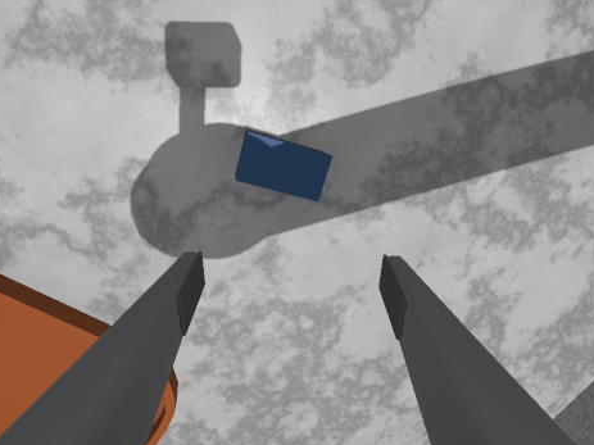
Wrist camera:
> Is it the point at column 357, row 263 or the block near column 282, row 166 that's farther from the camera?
Probably the point at column 357, row 263.
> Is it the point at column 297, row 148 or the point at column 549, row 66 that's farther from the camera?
Probably the point at column 549, row 66.
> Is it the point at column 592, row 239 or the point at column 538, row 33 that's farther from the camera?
Probably the point at column 592, row 239.
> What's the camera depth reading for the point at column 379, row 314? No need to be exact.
Looks like 13in.
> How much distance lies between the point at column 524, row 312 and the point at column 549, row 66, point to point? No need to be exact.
Just about 8in.
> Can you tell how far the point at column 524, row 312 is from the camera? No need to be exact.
That's 14in.
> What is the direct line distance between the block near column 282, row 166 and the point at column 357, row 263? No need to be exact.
Somewhere around 4in.
